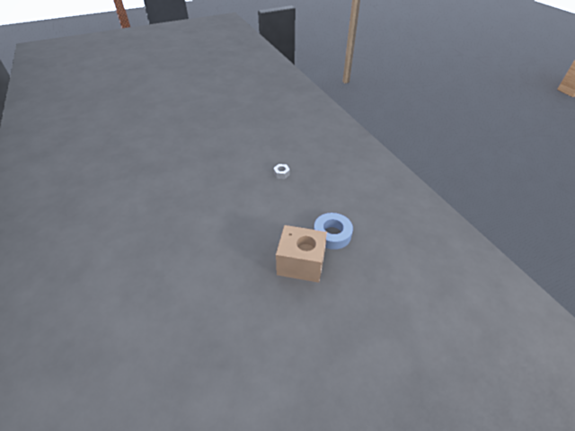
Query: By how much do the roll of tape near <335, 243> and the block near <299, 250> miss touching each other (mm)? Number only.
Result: 10
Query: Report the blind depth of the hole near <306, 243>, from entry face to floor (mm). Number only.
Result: 19
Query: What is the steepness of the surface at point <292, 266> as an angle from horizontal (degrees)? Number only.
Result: 90
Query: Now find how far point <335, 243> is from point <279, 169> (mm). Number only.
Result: 206
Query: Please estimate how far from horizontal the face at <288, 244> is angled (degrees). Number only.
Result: 0
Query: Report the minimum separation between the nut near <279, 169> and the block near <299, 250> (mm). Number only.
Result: 159
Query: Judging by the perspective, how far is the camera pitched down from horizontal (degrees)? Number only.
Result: 46
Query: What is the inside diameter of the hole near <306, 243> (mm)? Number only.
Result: 27
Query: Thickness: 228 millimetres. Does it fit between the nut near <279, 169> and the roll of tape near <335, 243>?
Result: No
